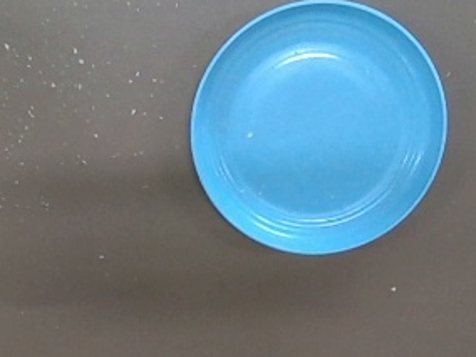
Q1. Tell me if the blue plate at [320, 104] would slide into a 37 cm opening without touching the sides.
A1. Yes.

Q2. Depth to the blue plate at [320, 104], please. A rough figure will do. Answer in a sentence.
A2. From the viewpoint of this photo, the blue plate at [320, 104] is 51 cm away.

